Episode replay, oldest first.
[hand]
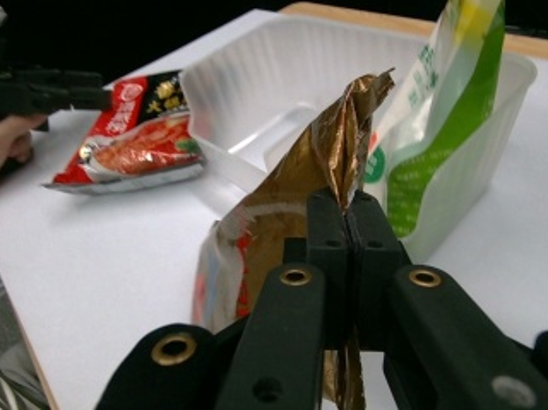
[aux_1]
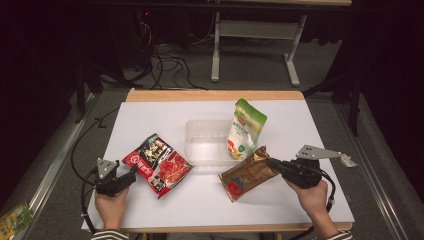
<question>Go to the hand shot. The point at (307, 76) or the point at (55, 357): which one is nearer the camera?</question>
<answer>the point at (55, 357)</answer>
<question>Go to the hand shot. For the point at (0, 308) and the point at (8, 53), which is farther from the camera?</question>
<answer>the point at (0, 308)</answer>
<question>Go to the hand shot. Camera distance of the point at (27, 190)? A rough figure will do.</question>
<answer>413 mm</answer>
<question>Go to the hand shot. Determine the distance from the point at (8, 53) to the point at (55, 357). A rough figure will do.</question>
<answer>308 mm</answer>
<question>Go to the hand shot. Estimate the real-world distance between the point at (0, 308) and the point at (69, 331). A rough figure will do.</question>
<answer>1268 mm</answer>
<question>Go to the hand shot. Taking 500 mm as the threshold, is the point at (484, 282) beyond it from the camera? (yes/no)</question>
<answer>no</answer>
